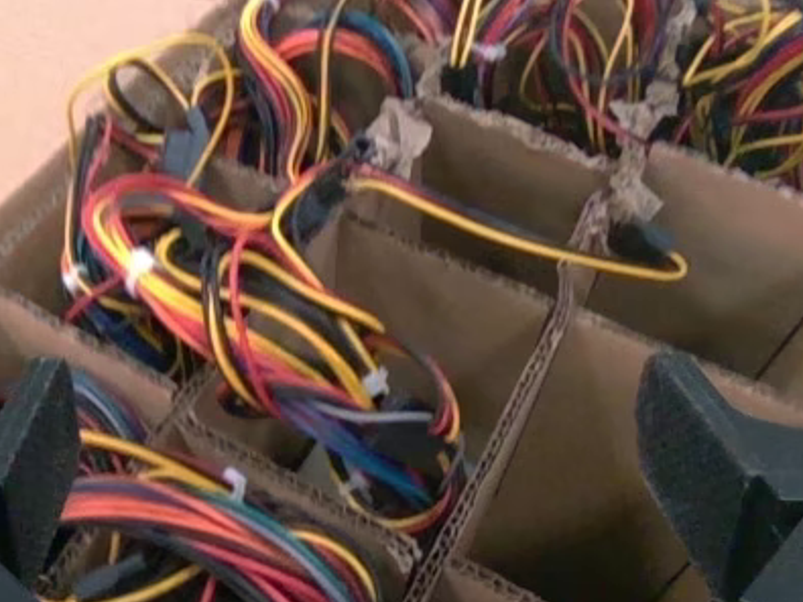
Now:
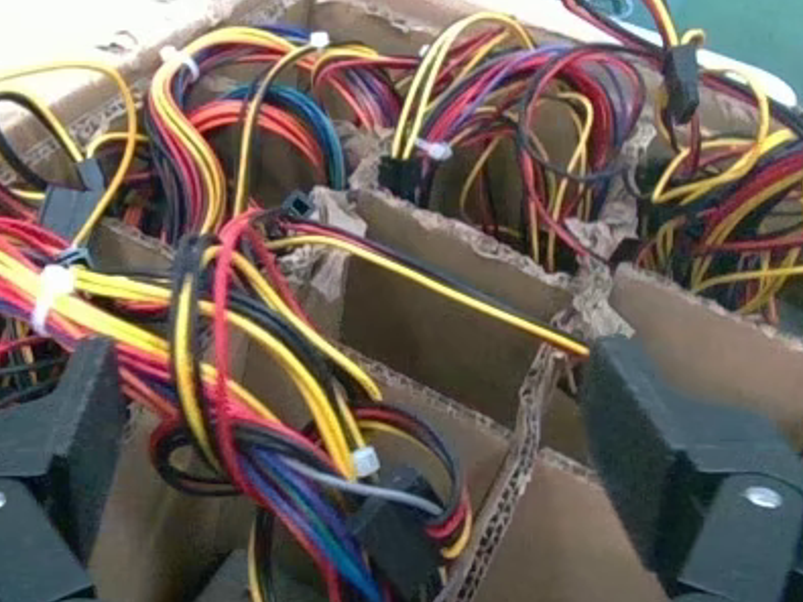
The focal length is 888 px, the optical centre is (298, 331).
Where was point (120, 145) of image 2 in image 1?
[221, 84]
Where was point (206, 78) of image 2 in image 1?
[286, 7]
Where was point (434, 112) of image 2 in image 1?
[487, 18]
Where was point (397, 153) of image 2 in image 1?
[455, 62]
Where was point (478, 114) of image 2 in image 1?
[529, 13]
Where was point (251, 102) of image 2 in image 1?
[325, 31]
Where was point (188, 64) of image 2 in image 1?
out of view
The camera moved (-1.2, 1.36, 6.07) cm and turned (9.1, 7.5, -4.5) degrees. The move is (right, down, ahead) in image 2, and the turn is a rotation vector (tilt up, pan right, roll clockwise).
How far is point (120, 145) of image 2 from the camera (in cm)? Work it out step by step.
Same point in image 1: (221, 84)
Lens distortion: small
With the camera's turn undone = (221, 84) rotated by (-9.1, -7.5, 4.5) degrees = (120, 218)
Shift in y = 218 − 145 = 73 px
Pixels from centre = 218 − 331 = -113 px
Depth = (focal length × move down − pixels from centre × move ahead) ÷ shift = (888 × 1.36 − (-113) × 6.07) ÷ 73 = (1207.68 − (-685.91)) ÷ 73 = 1893.59 ÷ 73 = 25.9 cm
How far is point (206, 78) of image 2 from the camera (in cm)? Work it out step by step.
Same point in image 1: (286, 7)
Lens distortion: small
With the camera's turn undone = (286, 7) rotated by (-9.1, -7.5, 4.5) degrees = (191, 153)
Shift in y = 153 − 78 = 75 px
Pixels from centre = 153 − 331 = -178 px
Depth = (focal length × move down − pixels from centre × move ahead) ÷ shift = (888 × 1.36 − (-178) × 6.07) ÷ 75 = (1207.68 − (-1080.46)) ÷ 75 = 2288.14 ÷ 75 = 30.5 cm
